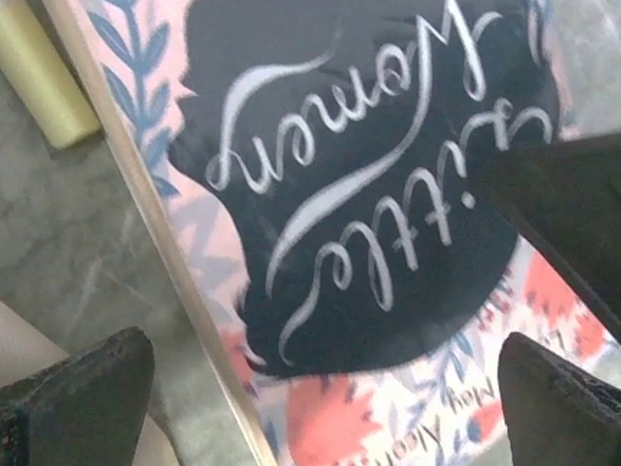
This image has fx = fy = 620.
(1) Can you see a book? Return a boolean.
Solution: True
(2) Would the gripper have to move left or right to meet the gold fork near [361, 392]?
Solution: This image doesn't seem to have a gold fork in it.
